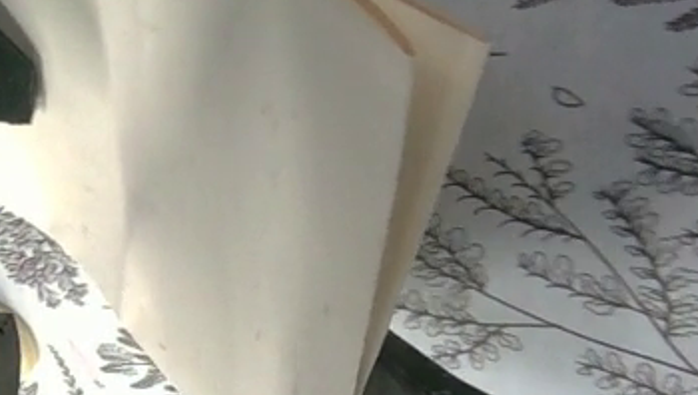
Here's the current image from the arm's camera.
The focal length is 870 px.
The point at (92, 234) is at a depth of 187 mm.
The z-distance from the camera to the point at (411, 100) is 112 mm.
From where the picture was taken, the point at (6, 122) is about 178 mm away.
